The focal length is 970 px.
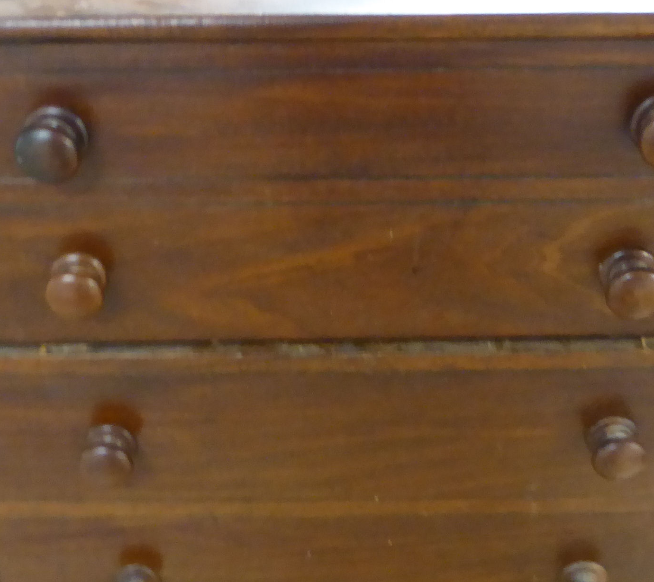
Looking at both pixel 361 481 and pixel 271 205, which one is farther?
pixel 361 481

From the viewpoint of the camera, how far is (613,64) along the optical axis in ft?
2.16

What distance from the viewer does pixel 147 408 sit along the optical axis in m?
0.83

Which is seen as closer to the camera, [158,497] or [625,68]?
[625,68]

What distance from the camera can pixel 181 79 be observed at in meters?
0.67

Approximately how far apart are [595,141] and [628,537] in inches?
16.1

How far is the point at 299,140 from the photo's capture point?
2.26 ft

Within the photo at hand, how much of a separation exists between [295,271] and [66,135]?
0.64ft

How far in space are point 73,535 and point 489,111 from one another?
553mm

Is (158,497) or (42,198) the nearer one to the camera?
(42,198)

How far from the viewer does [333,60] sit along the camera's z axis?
2.16 feet

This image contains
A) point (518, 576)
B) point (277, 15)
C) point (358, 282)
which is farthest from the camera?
point (518, 576)

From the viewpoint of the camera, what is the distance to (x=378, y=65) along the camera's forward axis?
660mm

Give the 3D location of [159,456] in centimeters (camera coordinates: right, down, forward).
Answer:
(-15, 15, 86)

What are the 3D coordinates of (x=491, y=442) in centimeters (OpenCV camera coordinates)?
(14, 13, 84)

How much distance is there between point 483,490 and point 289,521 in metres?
0.18

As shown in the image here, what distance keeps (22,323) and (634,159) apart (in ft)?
1.60

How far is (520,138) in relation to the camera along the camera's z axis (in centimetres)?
69

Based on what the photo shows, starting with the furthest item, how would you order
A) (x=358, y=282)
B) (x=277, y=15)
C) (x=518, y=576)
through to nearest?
1. (x=518, y=576)
2. (x=358, y=282)
3. (x=277, y=15)

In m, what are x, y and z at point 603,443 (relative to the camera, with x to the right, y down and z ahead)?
(0.23, 0.13, 0.80)

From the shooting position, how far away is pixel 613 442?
0.80 metres

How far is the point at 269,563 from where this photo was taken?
92 cm

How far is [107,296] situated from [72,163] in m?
0.13
